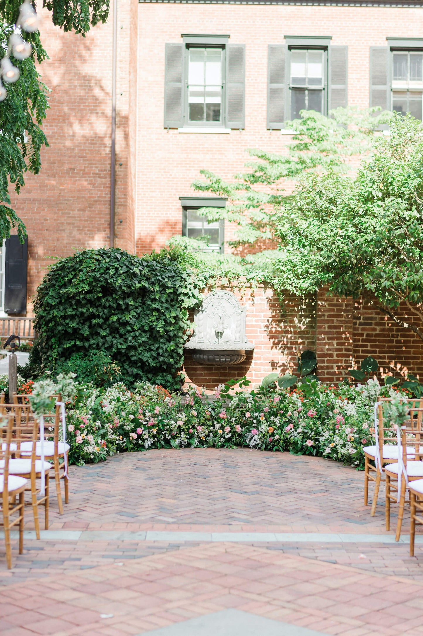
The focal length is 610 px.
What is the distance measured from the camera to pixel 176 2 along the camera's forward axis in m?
13.9

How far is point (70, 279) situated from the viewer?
9.02 m

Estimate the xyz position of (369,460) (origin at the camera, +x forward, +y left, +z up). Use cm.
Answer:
(657, -171, -154)

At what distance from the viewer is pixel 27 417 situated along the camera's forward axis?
5262mm

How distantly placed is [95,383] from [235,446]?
2.28 metres

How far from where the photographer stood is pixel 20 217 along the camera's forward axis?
13.0m

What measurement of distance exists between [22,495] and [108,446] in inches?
116

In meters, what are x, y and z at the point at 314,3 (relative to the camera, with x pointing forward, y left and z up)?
(13.84, -2.35, 7.16)

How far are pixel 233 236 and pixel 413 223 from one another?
6.03 meters

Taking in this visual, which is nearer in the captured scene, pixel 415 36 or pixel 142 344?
pixel 142 344

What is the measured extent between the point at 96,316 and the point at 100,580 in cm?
582

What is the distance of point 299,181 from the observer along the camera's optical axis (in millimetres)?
10406

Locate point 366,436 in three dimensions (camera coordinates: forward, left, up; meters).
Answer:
(6.82, -1.74, -1.33)

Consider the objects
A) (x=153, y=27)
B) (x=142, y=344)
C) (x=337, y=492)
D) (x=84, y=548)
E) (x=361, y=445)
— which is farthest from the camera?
(x=153, y=27)

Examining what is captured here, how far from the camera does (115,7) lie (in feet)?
41.4

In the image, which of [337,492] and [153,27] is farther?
[153,27]

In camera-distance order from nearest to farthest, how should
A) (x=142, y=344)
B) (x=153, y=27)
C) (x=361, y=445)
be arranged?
(x=361, y=445) < (x=142, y=344) < (x=153, y=27)

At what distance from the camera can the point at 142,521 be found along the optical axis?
4.75 m

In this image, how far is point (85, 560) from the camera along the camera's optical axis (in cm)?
394

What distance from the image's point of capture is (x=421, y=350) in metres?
10.4

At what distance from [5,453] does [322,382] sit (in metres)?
6.68

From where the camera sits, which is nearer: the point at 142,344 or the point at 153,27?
the point at 142,344

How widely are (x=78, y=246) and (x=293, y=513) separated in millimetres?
9155
